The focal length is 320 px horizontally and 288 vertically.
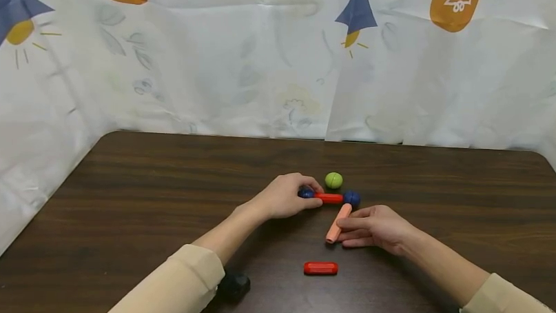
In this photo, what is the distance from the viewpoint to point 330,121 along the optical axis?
67.5 centimetres

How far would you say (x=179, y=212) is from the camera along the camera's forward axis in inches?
23.96

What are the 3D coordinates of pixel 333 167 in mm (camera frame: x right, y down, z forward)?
(118, 27, 669)

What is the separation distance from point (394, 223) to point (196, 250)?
275 mm

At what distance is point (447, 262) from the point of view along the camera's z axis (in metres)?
0.41

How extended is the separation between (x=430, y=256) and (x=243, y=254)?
0.29 m

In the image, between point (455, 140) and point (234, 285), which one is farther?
point (455, 140)

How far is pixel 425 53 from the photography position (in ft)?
1.81

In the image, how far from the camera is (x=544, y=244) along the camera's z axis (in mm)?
505

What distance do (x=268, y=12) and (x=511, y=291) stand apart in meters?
0.57

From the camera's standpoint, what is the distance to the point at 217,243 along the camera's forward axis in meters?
0.44

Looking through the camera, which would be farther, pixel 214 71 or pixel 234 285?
pixel 214 71

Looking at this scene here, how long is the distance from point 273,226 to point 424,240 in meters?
0.26

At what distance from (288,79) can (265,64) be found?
5.6 cm

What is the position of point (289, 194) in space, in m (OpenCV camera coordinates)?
(0.019, 0.066, 0.516)

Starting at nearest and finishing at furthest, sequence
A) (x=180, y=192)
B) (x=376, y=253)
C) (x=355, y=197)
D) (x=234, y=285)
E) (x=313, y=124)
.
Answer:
(x=234, y=285)
(x=376, y=253)
(x=355, y=197)
(x=180, y=192)
(x=313, y=124)

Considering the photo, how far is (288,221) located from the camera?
58.9cm

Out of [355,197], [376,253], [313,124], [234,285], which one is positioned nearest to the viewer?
[234,285]

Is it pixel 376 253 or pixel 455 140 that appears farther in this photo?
pixel 455 140

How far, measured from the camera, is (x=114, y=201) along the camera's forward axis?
25.04 inches

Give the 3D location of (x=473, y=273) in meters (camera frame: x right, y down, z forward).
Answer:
(0.254, 0.170, 0.388)

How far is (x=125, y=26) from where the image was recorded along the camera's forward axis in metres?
0.59

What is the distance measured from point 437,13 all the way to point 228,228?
47.4 centimetres
